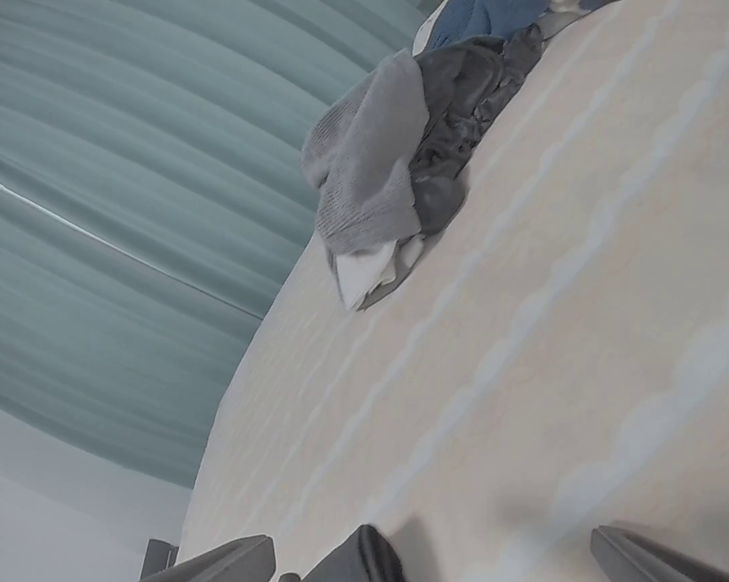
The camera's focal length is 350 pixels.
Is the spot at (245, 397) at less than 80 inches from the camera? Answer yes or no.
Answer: yes
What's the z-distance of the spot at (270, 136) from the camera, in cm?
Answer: 143.3 centimetres
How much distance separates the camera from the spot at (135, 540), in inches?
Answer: 72.9 inches
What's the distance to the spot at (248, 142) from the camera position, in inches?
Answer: 56.5 inches
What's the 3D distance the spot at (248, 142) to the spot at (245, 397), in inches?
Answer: 42.0 inches
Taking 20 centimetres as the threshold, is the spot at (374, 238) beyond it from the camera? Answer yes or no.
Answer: yes
